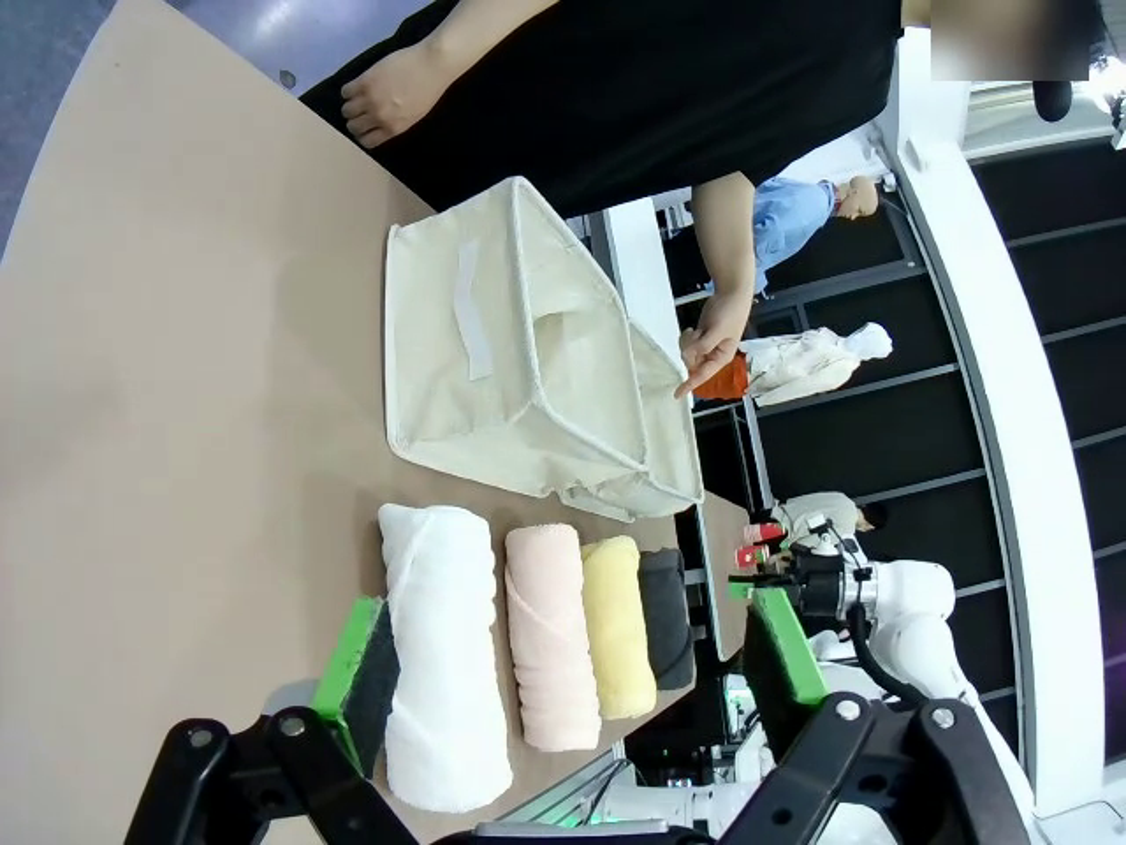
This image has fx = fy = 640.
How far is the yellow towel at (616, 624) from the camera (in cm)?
74.1
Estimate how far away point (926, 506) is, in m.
3.513
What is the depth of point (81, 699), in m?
0.215
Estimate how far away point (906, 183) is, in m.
3.849
